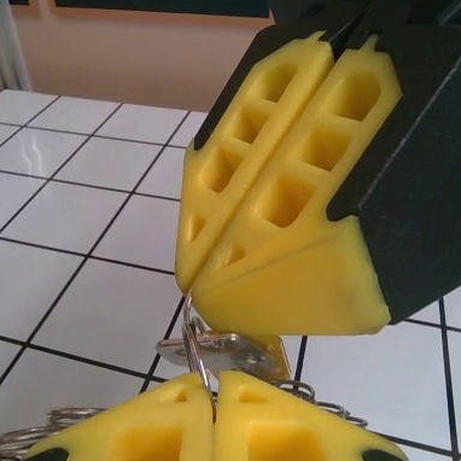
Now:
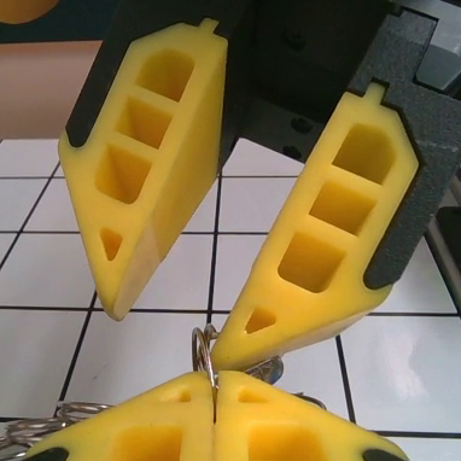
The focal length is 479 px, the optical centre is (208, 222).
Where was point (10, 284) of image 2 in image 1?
[117, 238]
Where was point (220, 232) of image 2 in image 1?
hidden
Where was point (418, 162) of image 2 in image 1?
moved
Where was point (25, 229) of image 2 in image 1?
[137, 191]
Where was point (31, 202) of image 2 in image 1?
[145, 166]
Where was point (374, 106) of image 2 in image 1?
moved
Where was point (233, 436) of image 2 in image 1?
on the gripper
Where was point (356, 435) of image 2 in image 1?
on the gripper
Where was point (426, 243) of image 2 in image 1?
out of view
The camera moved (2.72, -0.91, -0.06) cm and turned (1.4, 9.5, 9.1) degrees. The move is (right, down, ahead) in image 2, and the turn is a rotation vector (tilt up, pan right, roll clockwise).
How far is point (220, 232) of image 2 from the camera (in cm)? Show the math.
Same point in image 1: hidden, so can't triangulate
Depth by eye: about 47.0 cm
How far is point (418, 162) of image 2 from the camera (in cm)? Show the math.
Same point in image 1: it moved, so can't triangulate
Depth by eye: about 9.3 cm
